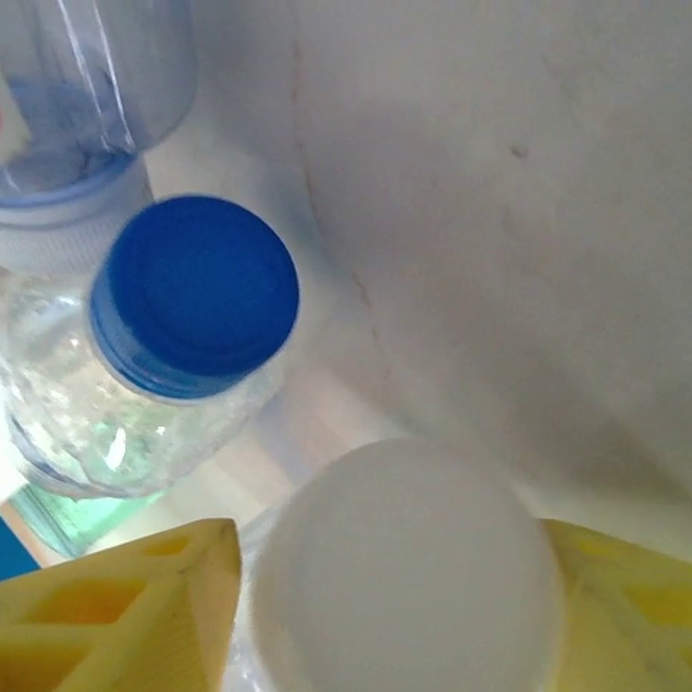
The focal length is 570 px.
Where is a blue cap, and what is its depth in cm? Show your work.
Location: (196, 294)
Endpoints: (145, 389), (246, 211)
Apparent size = sqrt((246 - 145)**2 + (389 - 211)**2) = 205 px
True size ~ 3.2 cm
Distance = focal length * true size / apparent size = 570 * 3.2 / 205 = 8.9 cm
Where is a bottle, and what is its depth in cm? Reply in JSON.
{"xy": [129, 374], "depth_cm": 8.9}
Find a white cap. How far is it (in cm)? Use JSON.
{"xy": [58, 231], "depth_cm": 8.7}
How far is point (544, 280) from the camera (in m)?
0.068
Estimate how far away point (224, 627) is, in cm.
8.6
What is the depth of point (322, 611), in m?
0.071
